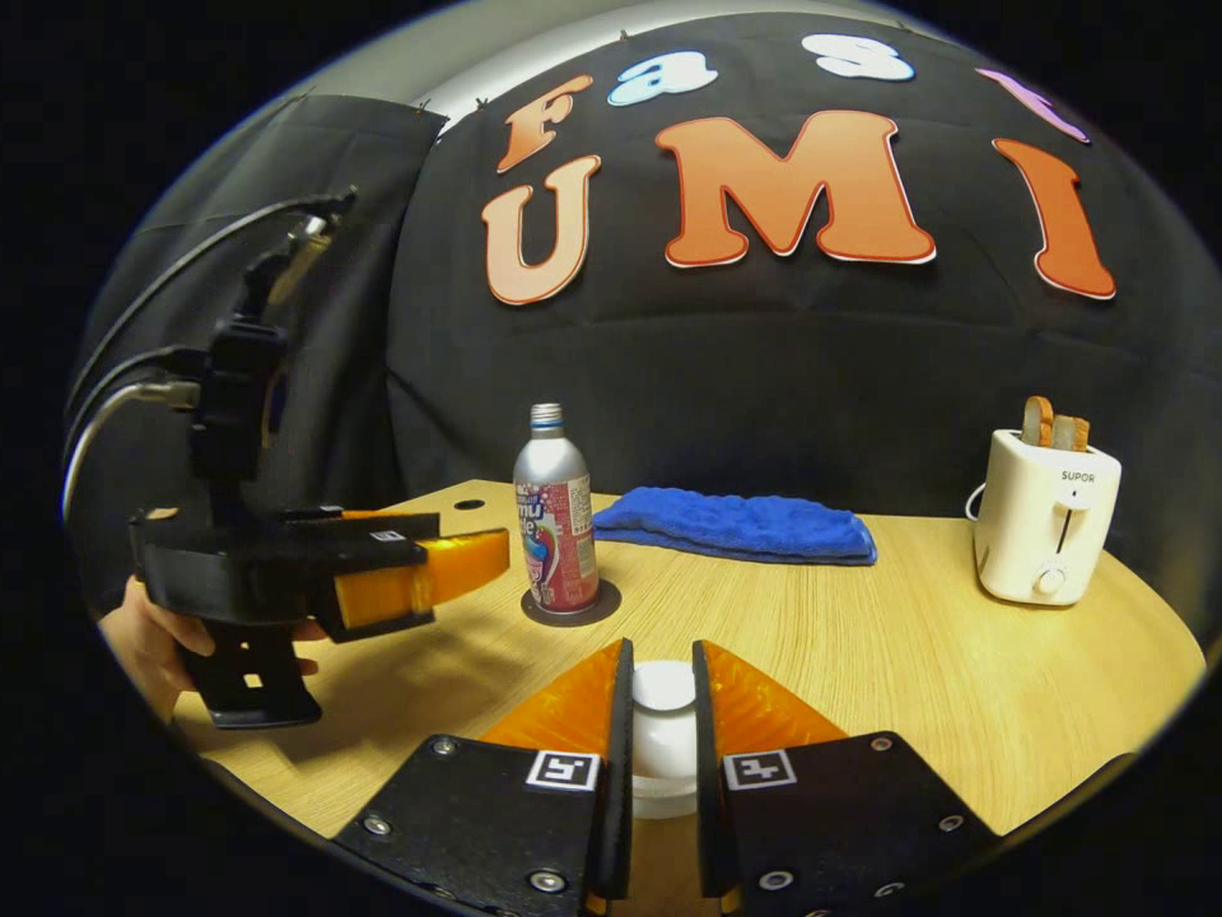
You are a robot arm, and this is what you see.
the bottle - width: 5.7 cm
